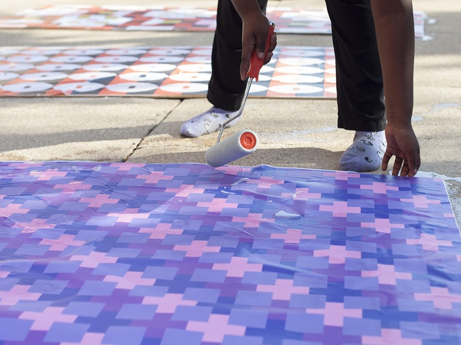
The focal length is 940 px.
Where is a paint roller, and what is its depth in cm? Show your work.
Location: (245, 136)
Edges: (222, 166), (273, 23)
Apparent size = √((273 − 222)² + (166 − 23)²) = 152 px
Actual size ≈ 30.9 cm
Distance = focal length × actual size / apparent size = 940 × 30.9 / 152 = 191.1 cm
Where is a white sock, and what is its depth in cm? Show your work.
Location: (207, 122)
Edges: (179, 132), (236, 111)
Apparent size = √((236 − 179)² + (132 − 111)²) = 61 px
Actual size ≈ 14.6 cm
Distance = focal length × actual size / apparent size = 940 × 14.6 / 61 = 225.0 cm
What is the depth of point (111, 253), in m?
1.647
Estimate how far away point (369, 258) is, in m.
1.635
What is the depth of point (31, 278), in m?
1.578
